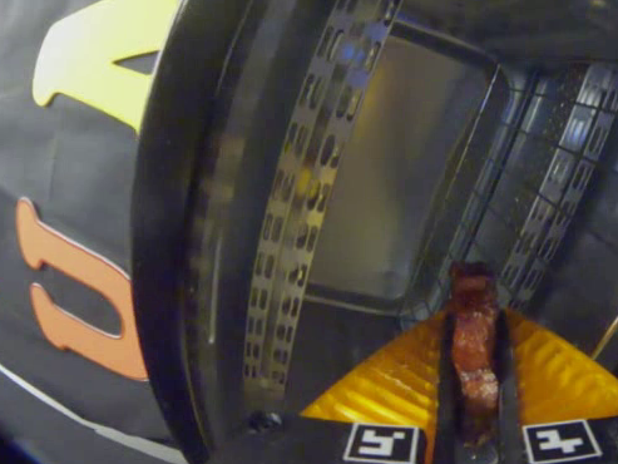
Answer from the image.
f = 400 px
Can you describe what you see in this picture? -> My gripper is holding a reddish-brown piece of something that looks like food in front of an open, dark oven-like appliance with a metal tray and wire rack inside, and there are yellow and orange letter shapes on the dark surface at the left.
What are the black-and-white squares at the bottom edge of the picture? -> Printed marker tags
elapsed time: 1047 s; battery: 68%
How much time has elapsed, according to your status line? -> The elapsed time is 1047 s.
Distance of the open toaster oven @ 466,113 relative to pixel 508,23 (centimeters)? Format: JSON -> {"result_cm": 13.0}
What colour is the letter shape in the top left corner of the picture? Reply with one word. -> Yellow
